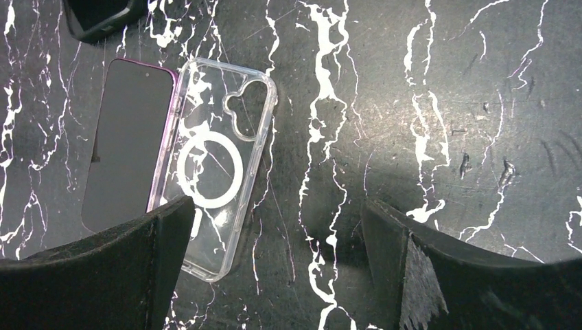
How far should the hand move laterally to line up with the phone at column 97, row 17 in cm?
14.8 cm left.
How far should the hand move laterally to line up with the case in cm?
5.2 cm left.
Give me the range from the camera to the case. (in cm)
22.0 cm.
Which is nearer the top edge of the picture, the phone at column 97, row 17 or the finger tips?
The phone at column 97, row 17.
